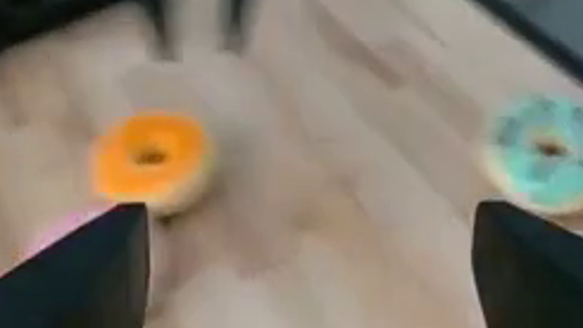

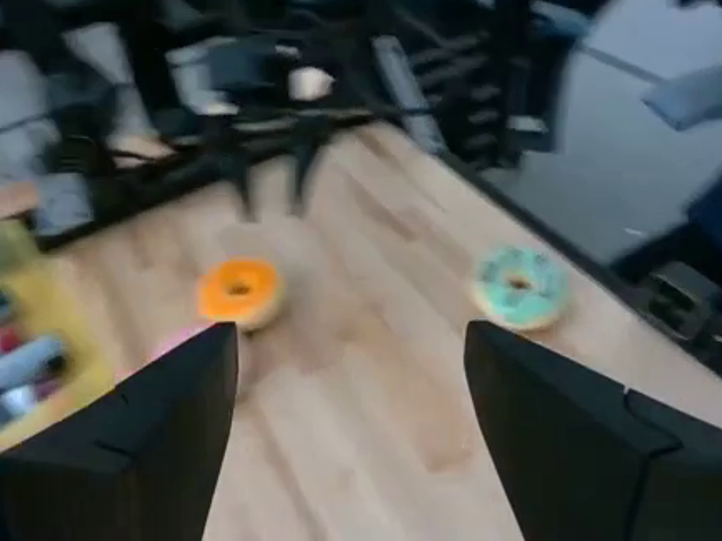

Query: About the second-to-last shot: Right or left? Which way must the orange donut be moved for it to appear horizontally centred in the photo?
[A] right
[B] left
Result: A
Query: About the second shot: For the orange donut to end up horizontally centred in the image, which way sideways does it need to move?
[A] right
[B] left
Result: A
